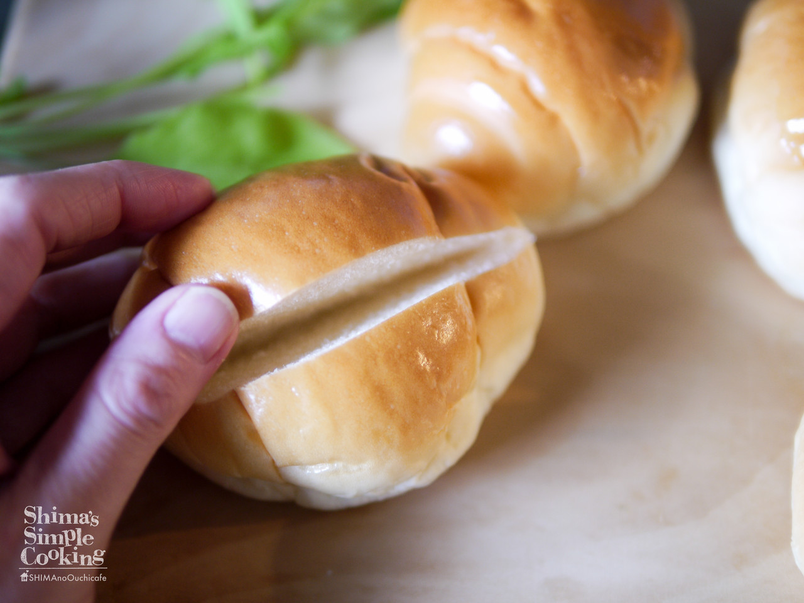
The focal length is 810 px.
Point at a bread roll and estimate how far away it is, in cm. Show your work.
Location: (370, 373)
Opposite edges: (190, 463), (502, 206)
Size in pixels = √((502 - 190)² + (463 - 206)²) = 404 px
Actual size ≈ 8.3 cm
Depth = focal length × actual size / size in pixels = 810 × 8.3 / 404 = 16.6 cm
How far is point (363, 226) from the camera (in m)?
0.167
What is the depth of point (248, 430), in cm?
16.3
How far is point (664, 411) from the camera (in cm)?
20.4
